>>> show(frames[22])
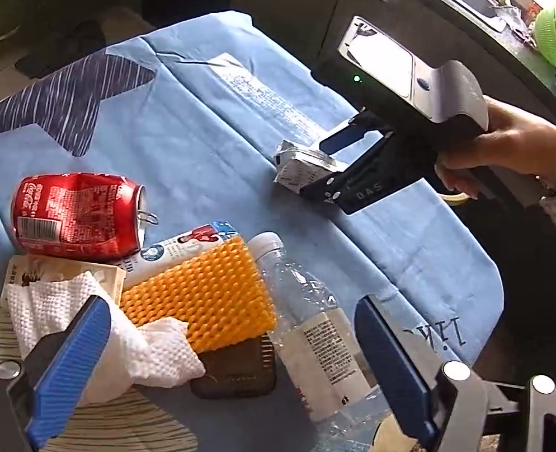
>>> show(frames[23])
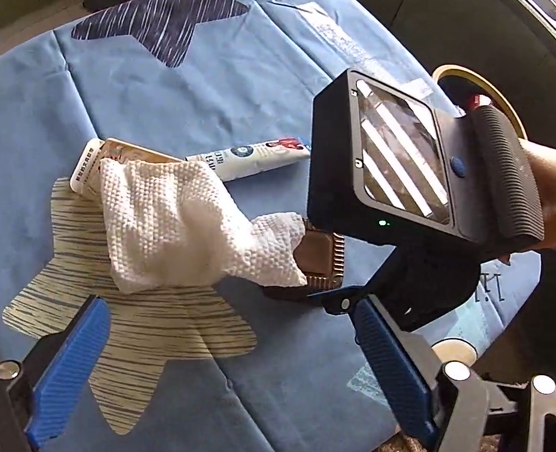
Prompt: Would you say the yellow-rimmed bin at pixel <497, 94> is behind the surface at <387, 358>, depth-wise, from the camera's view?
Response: Yes

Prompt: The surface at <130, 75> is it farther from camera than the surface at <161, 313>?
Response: Yes

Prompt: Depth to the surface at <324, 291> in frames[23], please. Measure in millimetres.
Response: 267 millimeters

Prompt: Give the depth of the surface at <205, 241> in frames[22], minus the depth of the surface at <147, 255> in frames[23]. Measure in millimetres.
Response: 46 millimeters

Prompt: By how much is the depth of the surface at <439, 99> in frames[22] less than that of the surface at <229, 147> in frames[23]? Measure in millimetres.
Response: 107 millimeters

